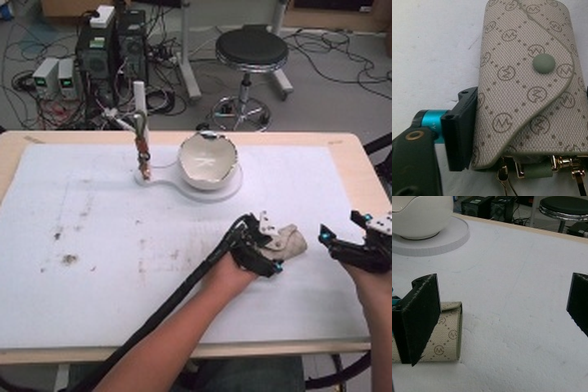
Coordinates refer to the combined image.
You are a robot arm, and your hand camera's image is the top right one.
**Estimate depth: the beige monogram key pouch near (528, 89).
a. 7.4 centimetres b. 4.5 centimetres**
a.

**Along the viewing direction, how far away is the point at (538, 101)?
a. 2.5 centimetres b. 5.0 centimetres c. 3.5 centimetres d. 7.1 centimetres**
d.

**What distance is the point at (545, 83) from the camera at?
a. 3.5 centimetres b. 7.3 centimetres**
b.

